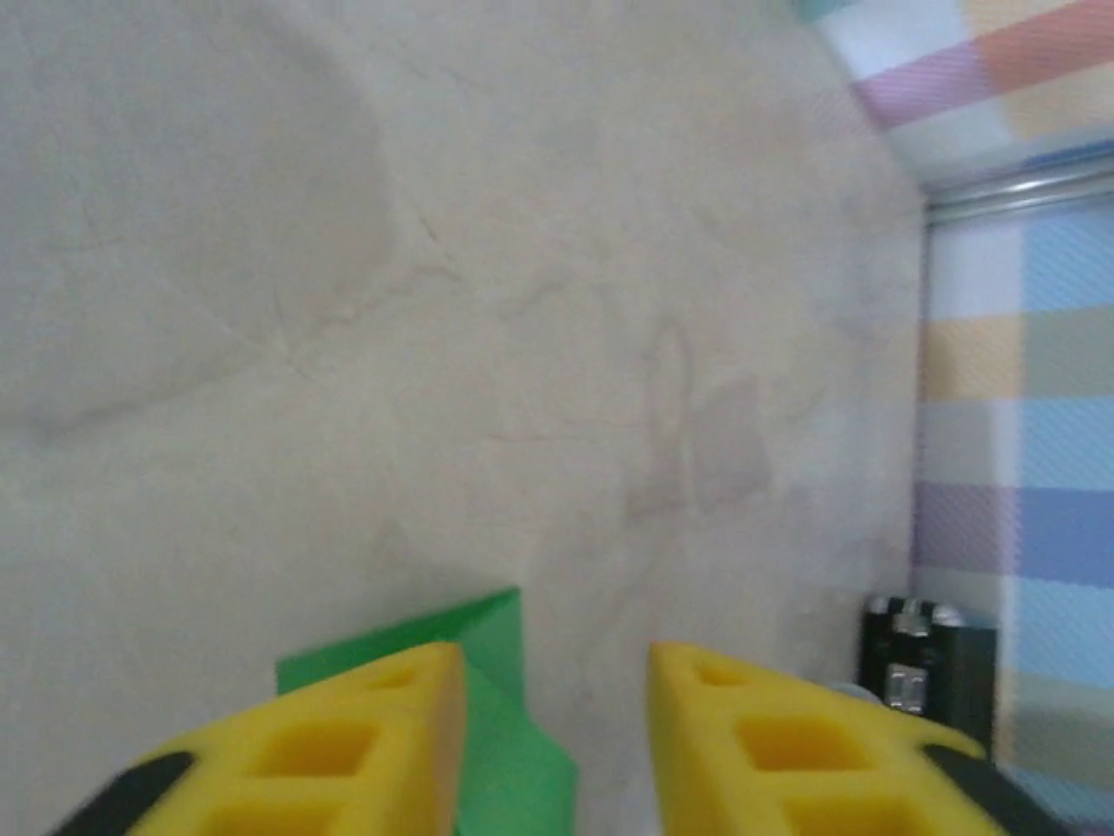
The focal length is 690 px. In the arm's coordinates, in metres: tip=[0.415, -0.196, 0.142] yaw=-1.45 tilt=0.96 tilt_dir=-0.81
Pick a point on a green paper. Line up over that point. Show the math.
Green paper: pixel (516, 775)
Going straight down, the gripper lands at: (186, 576)
Offset right in the picture ≈ 0.084 m
Offset up in the picture ≈ -0.068 m
Picture right, in the arm's axes = (cos(yaw), sin(yaw)) = (cos(-1.45), sin(-1.45)) = (0.121, -0.993)
Picture up, in the arm's axes = (-sin(yaw), cos(yaw)) = (0.993, 0.121)
Move = offset right × picture right + offset up × picture up = 0.084 × (0.121, -0.993) + (-0.068) × (0.993, 0.121) = (-0.057, -0.092) m
Goal = tip + move = (0.415, -0.196) + (-0.057, -0.092) = (0.358, -0.288) m
Length of the move = √((-0.057)² + (-0.092)²) = 0.108 m
Lined up already (within 0.02 m)? 0.108 ≥ 0.02, so no
